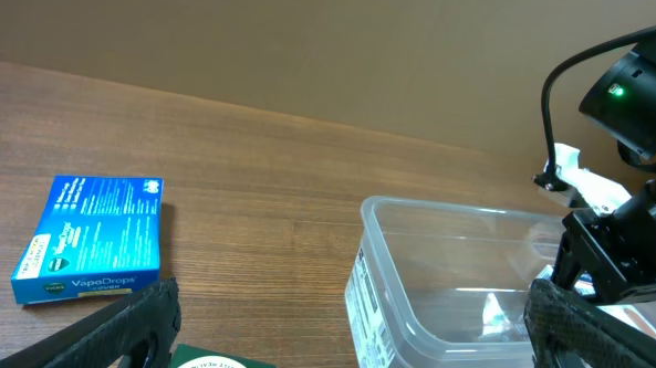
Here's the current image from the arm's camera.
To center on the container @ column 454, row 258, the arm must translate right.
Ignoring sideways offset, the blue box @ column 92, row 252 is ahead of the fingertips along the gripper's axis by 0.13 m.
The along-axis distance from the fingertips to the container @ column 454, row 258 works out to 0.19 m.
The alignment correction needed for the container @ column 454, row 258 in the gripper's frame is 0.09 m right and 0.14 m down.
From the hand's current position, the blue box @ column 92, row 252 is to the left.
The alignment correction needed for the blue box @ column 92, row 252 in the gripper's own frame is 0.18 m left and 0.09 m down.
